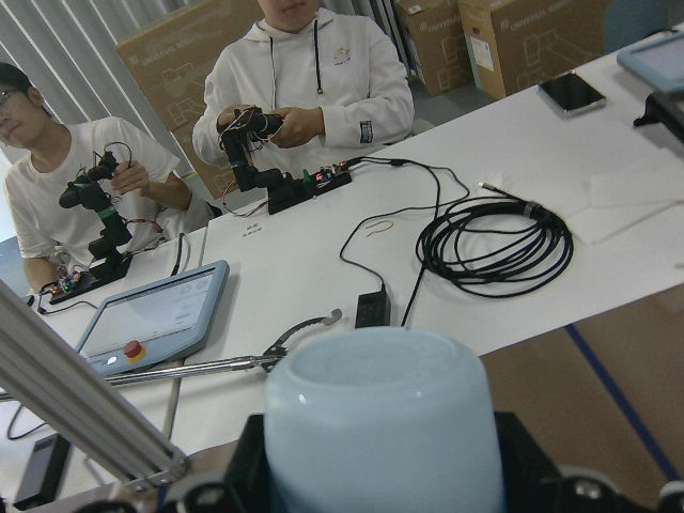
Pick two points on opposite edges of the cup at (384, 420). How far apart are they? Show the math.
True size ~ 5.5 cm
Edges: (264, 420), (493, 420)
Apparent size = 493 - 264 = 229 px
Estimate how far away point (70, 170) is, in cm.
140.4
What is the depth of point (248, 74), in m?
1.34
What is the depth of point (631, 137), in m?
0.84
